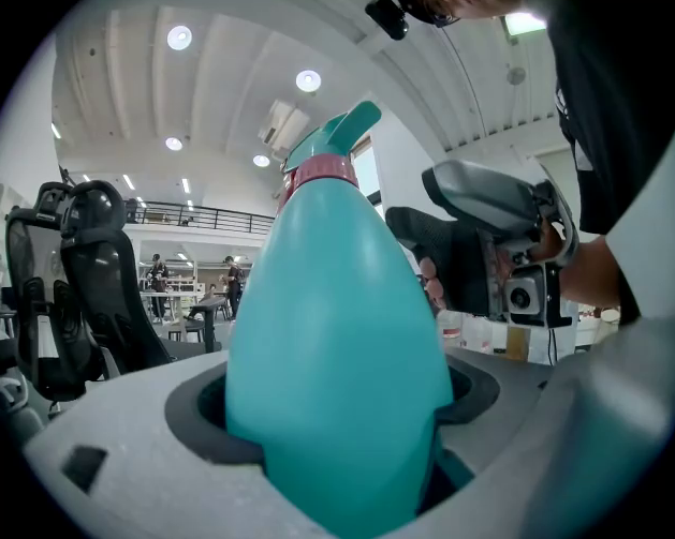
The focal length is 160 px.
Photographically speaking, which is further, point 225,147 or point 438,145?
point 225,147

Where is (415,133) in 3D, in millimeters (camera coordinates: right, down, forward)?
(890, -1564, 1409)

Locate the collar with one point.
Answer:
(317, 174)

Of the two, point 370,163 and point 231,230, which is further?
point 231,230

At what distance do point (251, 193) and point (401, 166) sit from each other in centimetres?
523.6

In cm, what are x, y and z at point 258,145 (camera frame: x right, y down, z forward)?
(-264.5, -412.2, 426.7)

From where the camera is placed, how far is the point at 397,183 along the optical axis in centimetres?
269.7

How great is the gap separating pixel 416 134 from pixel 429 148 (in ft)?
1.154

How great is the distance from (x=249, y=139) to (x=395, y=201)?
505.6 cm

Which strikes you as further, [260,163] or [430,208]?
[260,163]

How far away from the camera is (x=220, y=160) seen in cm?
436.2

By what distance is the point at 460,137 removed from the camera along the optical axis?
1541mm

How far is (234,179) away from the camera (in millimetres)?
4812

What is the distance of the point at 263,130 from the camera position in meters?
3.338

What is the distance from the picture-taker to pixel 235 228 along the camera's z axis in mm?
5171

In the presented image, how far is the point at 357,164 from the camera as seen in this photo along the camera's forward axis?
398.2 cm

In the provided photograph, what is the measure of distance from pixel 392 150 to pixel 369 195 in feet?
3.501

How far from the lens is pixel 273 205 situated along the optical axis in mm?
5960
